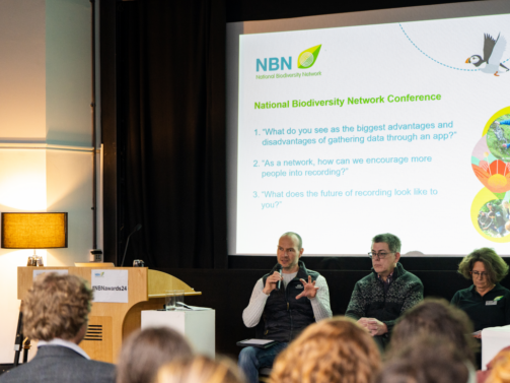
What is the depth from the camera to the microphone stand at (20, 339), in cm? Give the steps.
Opposite edges: (21, 309), (16, 366)
Real size across the view ≈ 35.6 cm
Size in the image = √((21 − 16)² + (366 − 309)²) = 57 px
Focal length ≈ 1730 px
Depth = focal length × real size / size in the image = 1730 × 35.6 / 57 = 1080.5 cm
